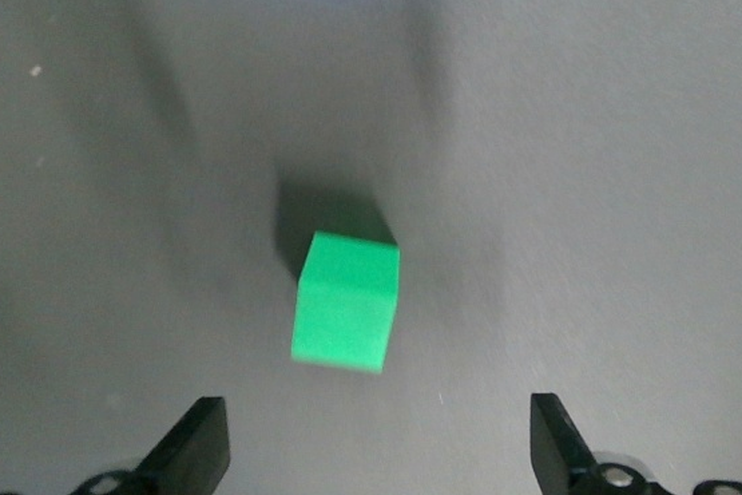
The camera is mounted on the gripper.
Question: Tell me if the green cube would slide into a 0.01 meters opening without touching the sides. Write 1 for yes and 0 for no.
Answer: 0

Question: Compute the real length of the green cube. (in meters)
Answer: I'd guess 0.048 meters.

